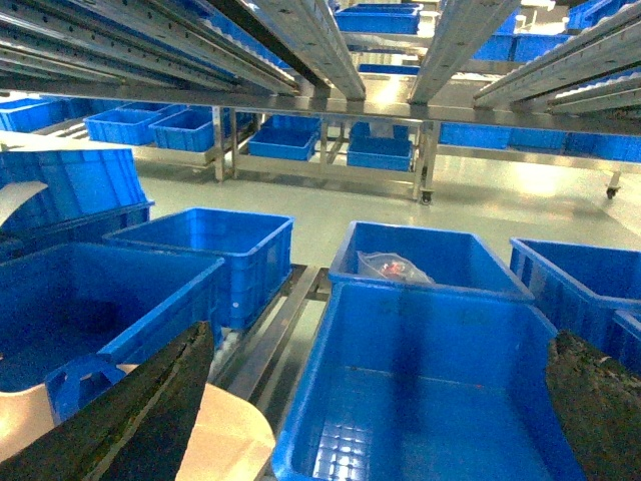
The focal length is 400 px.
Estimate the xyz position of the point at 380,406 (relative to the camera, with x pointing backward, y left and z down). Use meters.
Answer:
(-0.634, -0.081, 0.251)

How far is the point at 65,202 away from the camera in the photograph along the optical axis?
0.936 metres

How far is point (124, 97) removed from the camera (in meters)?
1.056

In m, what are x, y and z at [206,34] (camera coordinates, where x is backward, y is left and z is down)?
(-0.510, 0.156, -0.274)

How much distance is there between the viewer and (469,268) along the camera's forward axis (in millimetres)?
987

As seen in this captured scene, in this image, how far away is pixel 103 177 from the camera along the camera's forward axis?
105.5 cm

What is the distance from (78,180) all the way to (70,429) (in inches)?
42.87

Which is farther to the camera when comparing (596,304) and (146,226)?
(146,226)

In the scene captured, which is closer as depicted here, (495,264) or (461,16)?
(461,16)

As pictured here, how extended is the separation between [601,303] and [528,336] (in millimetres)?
142

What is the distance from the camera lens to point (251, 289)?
2.788 ft

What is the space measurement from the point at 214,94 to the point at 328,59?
0.609 metres

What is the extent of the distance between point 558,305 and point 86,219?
3.544ft

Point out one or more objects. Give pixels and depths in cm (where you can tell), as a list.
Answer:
- tray (225,442)
- blue crate (430,402): 64.7 cm

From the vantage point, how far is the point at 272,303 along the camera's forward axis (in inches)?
40.57

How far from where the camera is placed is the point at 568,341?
9.8cm

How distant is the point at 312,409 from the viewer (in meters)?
0.450
